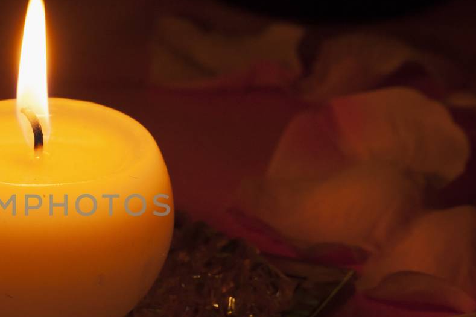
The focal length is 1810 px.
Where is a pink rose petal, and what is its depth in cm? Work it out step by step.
Position in the image: (373, 137)
Endpoints: (278, 143), (463, 133)
Apparent size = sqrt((463 - 278)^2 + (143 - 133)^2) = 185 px
Actual size ≈ 5.6 cm
Distance = focal length * actual size / apparent size = 1810 * 5.6 / 185 = 54.8 cm
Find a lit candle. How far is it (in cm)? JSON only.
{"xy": [38, 210], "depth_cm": 42.1}
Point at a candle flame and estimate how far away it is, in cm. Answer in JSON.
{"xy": [33, 70], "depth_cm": 44.7}
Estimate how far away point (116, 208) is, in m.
0.425
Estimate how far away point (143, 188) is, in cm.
43.0
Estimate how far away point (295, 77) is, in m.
0.630
